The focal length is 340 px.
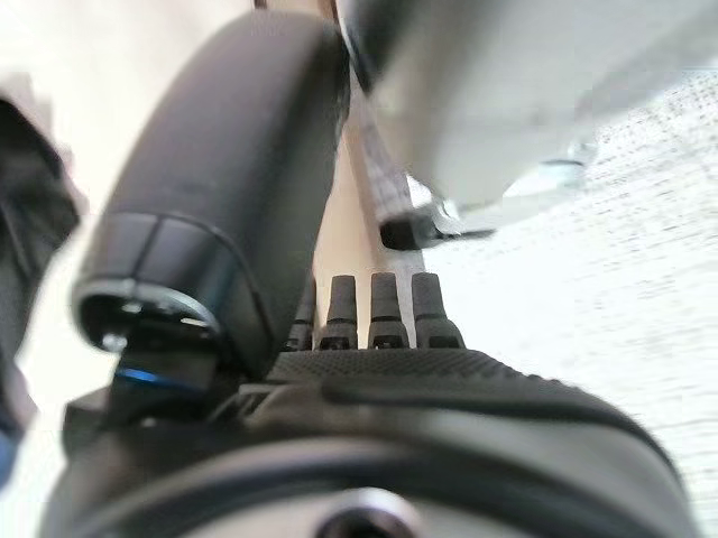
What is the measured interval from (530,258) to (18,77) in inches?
26.82

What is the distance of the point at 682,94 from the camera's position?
0.45 m

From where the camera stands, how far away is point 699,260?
1.463ft

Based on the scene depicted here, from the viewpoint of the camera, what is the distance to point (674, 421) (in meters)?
0.47

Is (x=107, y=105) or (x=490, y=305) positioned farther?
(x=490, y=305)

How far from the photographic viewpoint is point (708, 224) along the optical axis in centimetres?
44.1

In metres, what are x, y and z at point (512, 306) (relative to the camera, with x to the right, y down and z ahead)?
(0.282, 0.061, 0.533)

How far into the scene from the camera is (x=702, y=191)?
442mm

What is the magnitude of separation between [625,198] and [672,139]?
0.10 metres

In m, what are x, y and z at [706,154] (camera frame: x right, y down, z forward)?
(0.498, -0.151, 0.440)

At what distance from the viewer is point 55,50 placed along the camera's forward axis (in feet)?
1.17

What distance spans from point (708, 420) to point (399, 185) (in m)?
0.56

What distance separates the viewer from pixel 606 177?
0.48m

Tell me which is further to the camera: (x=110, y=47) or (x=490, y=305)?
(x=490, y=305)

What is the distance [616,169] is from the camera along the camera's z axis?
0.48 m

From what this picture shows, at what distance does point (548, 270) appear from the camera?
0.51 meters

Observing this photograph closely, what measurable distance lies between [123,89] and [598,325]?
2.242 feet

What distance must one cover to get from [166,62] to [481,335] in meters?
0.58

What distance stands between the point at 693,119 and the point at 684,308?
0.26 metres

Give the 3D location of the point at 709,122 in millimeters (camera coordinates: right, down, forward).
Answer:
(502, -193, 438)

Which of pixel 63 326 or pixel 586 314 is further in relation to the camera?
pixel 586 314
